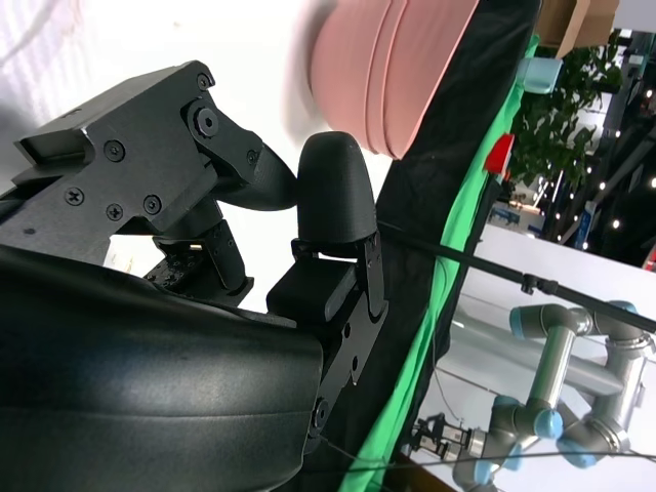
1. Is the camera more than 2000 millimeters away from the spot at pixel <363, 384>? Yes or no?
No
2. What's the camera depth reading for the spot at pixel <187, 81>?
86 millimeters
3. Checking: how far is the spot at pixel <547, 97> from my camera right now?
2622 millimeters
4. Length of the straight line joining the spot at pixel <547, 97> and the spot at pixel <525, 329>?
2126 millimeters
5. Along the viewing direction, how far away is the spot at pixel <570, 40>?
1495 millimeters
6. How far would I have to move to get from the spot at pixel <491, 381> to the spot at pixel <187, 81> in a straight line?
1799 millimeters
7. Estimate the distance from the camera to the spot at pixel <491, 381>.
1644 millimeters
8. What's the camera depth reading for the spot at pixel <369, 423>?
836 millimeters
